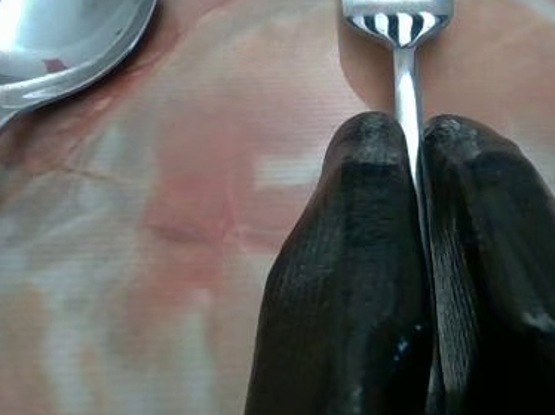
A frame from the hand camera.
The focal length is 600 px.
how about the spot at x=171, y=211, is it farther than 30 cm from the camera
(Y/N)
N
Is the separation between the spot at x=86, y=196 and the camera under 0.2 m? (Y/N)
Y
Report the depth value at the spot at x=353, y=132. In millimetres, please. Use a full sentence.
The camera sees the spot at x=353, y=132 at a depth of 91 mm.
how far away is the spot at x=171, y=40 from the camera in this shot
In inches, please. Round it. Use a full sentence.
The camera is separated from the spot at x=171, y=40 by 5 in.
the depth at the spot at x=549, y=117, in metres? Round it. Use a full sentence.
In camera coordinates, the spot at x=549, y=117 has a depth of 0.12 m.
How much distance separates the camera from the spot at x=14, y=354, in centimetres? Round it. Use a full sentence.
The depth of the spot at x=14, y=354 is 10 cm.
